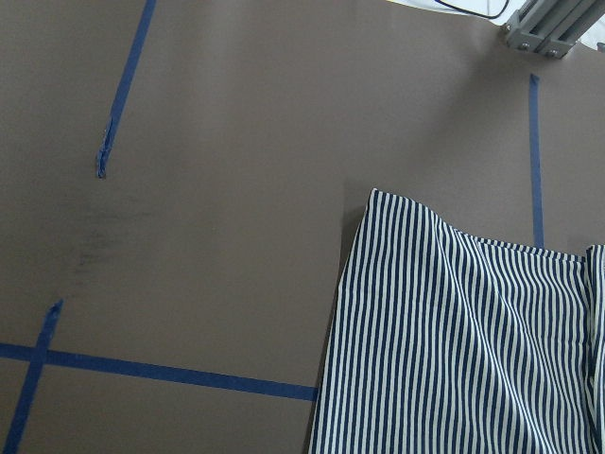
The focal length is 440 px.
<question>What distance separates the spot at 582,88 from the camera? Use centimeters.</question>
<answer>47.2 centimeters</answer>
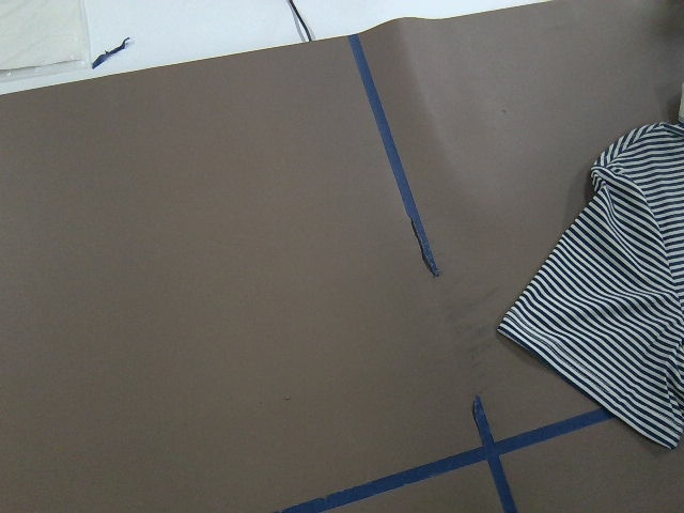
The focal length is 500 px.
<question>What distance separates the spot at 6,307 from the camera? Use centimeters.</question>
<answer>38.9 centimeters</answer>
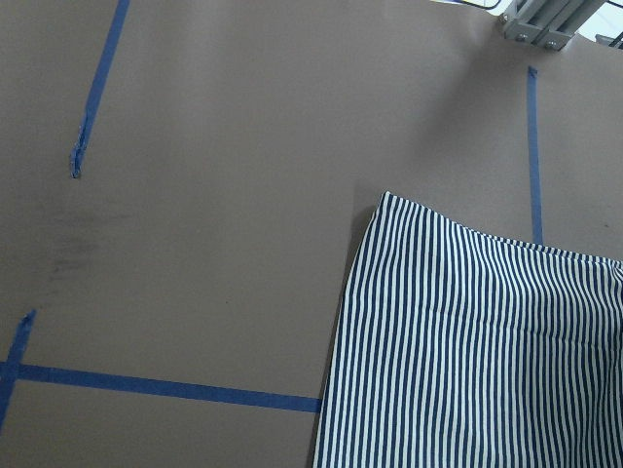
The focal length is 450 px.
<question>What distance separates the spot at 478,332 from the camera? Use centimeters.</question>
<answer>36.9 centimeters</answer>
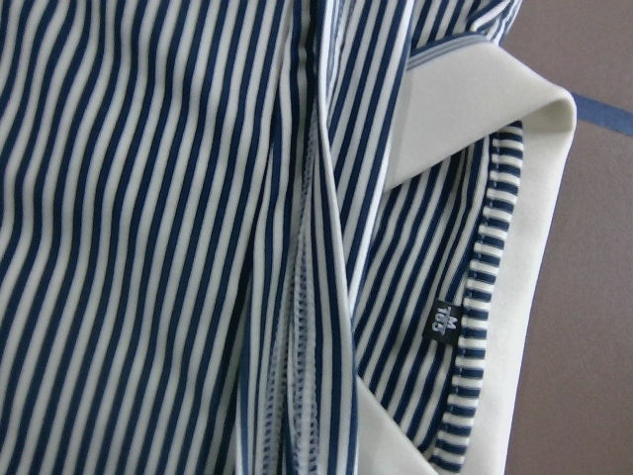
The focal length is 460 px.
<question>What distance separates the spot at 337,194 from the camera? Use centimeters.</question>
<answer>15.2 centimeters</answer>
